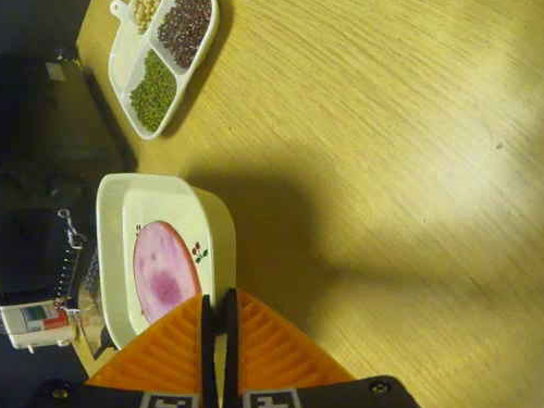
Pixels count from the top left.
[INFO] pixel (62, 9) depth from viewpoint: 38.7 cm
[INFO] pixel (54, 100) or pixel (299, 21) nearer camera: Pixel (299, 21)
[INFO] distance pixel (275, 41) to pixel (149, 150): 18.6 cm
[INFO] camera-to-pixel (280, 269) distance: 22.6 cm
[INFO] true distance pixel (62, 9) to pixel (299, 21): 45.3 cm
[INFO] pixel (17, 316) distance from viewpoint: 54.3 cm
